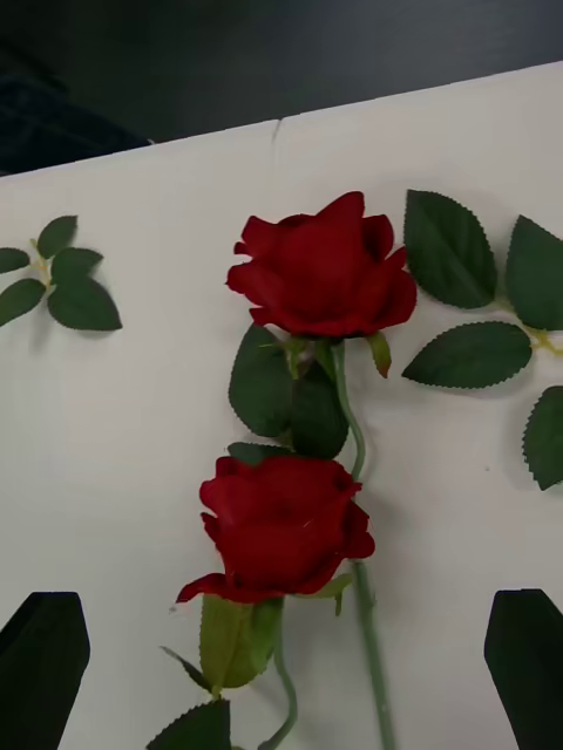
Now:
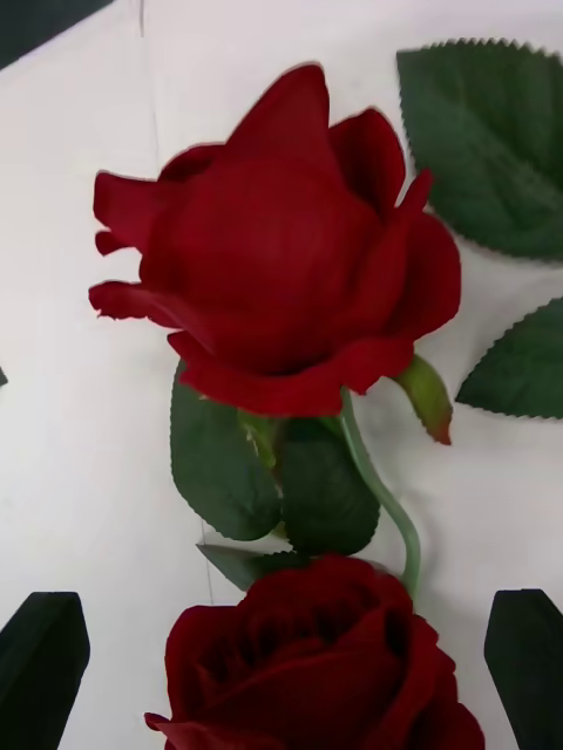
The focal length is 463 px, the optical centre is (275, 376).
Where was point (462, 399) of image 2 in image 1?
[405, 374]
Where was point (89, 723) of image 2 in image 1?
[109, 580]
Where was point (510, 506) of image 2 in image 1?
[419, 439]
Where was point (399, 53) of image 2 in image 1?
[409, 190]
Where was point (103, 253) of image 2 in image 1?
[235, 253]
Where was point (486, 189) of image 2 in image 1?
[436, 266]
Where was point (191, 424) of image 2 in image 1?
[247, 366]
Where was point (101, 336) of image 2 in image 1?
[198, 309]
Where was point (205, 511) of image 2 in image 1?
[244, 416]
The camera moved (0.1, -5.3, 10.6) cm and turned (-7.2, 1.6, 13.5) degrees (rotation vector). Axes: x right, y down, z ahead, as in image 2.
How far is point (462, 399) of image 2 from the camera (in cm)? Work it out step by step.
Match in image 1: (405, 374)
Lens distortion: small
Without the rotation = (405, 374) rotated by (7.2, -1.6, -13.5) degrees = (382, 287)
Disparity in y = 287 - 399 = -112 px
Pixels from centre = 287 - 376 = -89 px
Depth = (focal length * move down - pixels from centre * move ahead) / disparity = (463 * (-5.3) - (-89) * 10.6) / (-112) = (-2453.9 - (-943.4)) / (-112) = -1510.5 / (-112) = 13.5 cm
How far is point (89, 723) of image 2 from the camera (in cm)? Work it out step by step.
Match in image 1: (109, 580)
Lens distortion: too large to triangulate
Depth: about 24.0 cm
